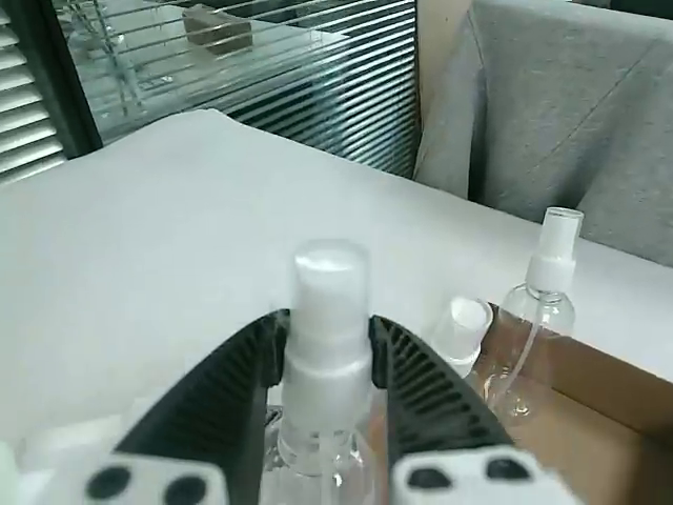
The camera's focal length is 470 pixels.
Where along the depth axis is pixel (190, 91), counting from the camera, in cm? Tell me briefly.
From where the picture was taken, pixel (190, 91) is about 71.3cm away.
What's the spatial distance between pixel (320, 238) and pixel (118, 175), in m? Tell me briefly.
The distance separating pixel (320, 238) and pixel (118, 175) is roughly 0.278m.
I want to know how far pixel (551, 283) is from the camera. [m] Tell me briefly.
Looking through the camera, pixel (551, 283) is about 0.242m away.
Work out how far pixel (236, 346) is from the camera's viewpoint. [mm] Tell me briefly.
From the lens, pixel (236, 346) is about 112mm away.
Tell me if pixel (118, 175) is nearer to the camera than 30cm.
No
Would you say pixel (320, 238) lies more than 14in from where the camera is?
Yes
